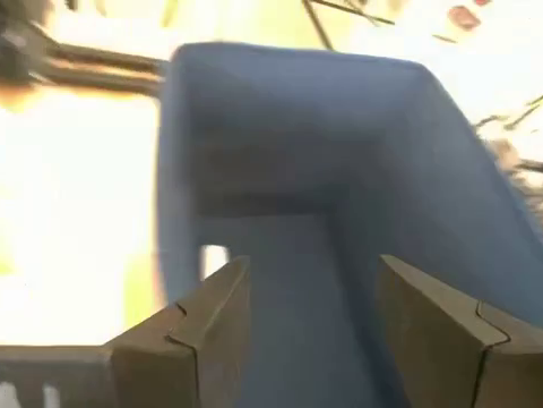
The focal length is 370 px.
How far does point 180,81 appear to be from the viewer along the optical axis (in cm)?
32.3

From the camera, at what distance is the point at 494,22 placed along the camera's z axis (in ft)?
9.19

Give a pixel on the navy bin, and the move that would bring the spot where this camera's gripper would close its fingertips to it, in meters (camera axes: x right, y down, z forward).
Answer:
(368, 170), offset (0.113, -0.062, 0.365)

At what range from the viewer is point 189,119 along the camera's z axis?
36.5 centimetres

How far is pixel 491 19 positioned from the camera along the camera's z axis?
2.82 m

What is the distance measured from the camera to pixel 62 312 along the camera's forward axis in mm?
390

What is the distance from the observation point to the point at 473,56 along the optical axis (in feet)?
9.56

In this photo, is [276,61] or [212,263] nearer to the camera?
[276,61]

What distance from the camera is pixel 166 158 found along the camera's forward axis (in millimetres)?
277

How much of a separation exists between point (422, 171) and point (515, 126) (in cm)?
293.1

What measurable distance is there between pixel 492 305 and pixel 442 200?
0.11 meters

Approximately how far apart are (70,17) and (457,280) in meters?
0.71

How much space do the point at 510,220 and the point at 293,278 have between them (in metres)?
0.28

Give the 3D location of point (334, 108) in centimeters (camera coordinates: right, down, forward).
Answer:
(6.8, -10.3, 39.5)

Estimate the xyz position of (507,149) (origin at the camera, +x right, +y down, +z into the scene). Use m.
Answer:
(1.813, -0.421, 2.766)

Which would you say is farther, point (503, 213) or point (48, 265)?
point (48, 265)

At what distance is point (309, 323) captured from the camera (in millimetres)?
481

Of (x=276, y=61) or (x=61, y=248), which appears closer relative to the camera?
(x=276, y=61)
